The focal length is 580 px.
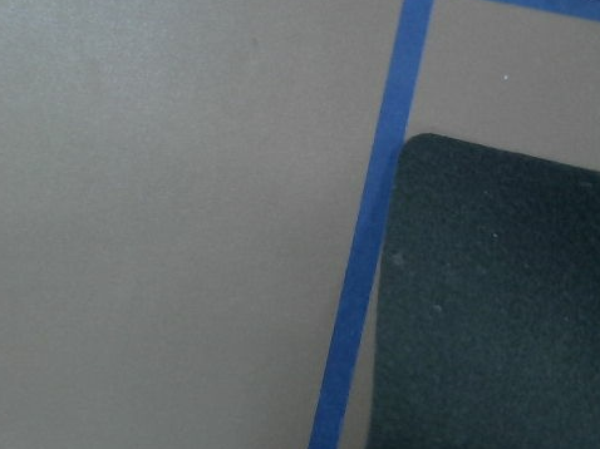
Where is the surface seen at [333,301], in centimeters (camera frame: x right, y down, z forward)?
(1.2, 2.7, 20.3)

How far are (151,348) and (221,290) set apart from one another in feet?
0.110

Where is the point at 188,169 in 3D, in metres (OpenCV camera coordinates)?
(-0.039, -0.019, 0.205)

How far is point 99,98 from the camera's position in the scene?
0.680ft

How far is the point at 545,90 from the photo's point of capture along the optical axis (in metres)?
0.187

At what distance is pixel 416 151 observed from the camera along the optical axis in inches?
7.60

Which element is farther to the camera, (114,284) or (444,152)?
(114,284)

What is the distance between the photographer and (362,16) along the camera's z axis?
0.193m

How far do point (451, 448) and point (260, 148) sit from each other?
12.0 centimetres

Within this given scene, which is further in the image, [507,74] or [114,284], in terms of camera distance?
[114,284]

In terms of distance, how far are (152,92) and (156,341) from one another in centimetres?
8.9

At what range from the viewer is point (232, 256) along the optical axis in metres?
0.206

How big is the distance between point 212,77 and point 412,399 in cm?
13.0

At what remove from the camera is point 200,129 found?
204 mm

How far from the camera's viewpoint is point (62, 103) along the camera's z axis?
209mm

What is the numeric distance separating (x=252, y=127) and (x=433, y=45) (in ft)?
0.222

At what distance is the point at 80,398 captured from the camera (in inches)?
8.58

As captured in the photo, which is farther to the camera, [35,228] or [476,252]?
[35,228]

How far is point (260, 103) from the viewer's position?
0.200 meters

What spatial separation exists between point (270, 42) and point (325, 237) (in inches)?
2.76

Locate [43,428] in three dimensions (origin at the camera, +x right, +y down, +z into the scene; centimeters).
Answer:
(-9.4, 7.5, 22.1)
